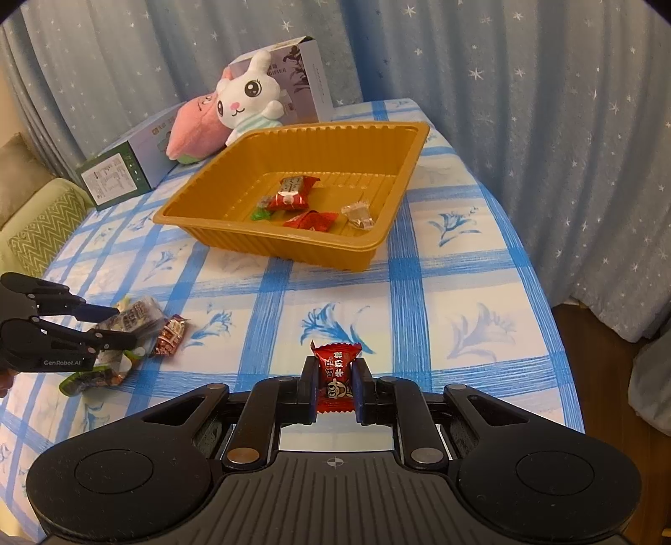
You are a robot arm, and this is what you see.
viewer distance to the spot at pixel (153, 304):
0.283 m
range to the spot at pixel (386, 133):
0.335 m
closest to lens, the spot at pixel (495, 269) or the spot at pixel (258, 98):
the spot at pixel (495, 269)
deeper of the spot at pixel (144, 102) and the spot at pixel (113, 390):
the spot at pixel (144, 102)
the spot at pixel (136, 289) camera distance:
0.346 m
